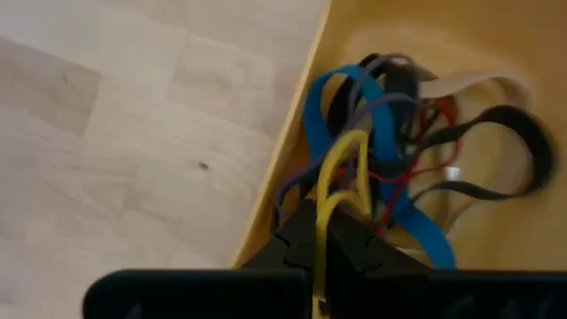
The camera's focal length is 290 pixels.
How long would a straight line from the point at [40, 247] to the point at [115, 198] be?
1: 0.69 m
2: 0.07 m
3: 0.32 m
4: 0.15 m
2: 0.07 m
How long would a straight line from the point at [453, 170] to the point at [178, 267] be?
1: 0.05 m
2: 0.19 m
3: 0.10 m
4: 0.35 m
2: 0.19 m
How long would a straight line from the point at [485, 119] to the point at [337, 57] be?
1: 0.14 m
2: 0.09 m
2: 0.09 m
What is the depth separation between the point at [337, 57] and the point at [178, 267], the farther of the two?
1: 0.03 m
2: 0.01 m
1: 0.03 m
the depth at the point at [453, 170]?
1: 0.17 m
2: 0.09 m
1: 0.17 m
How far does the camera sit from the point at [40, 247]?
1: 0.14 m
2: 0.21 m
2: 0.21 m
